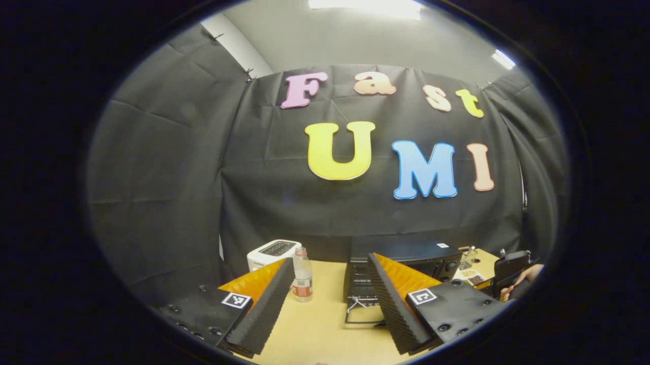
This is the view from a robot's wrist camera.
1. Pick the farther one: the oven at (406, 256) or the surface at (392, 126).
Looks like the surface at (392, 126).
